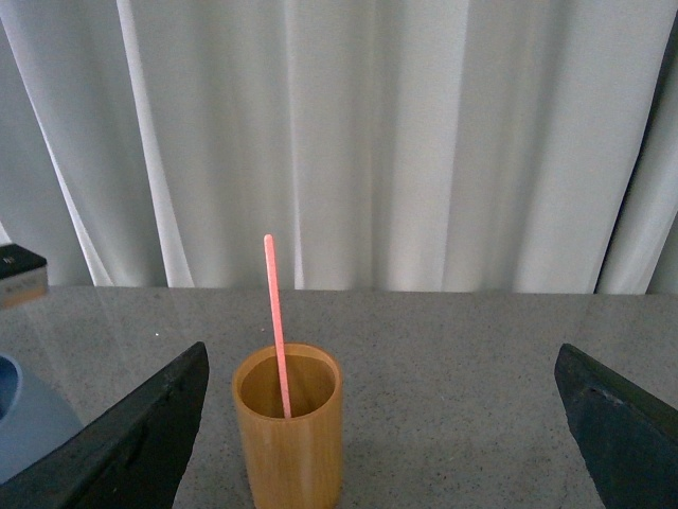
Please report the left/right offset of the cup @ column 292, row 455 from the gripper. left by 1.6 inches
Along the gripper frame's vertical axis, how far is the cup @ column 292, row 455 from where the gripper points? down by 7.7 inches
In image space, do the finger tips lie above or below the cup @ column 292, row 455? above
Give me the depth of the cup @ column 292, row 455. 11.6 inches
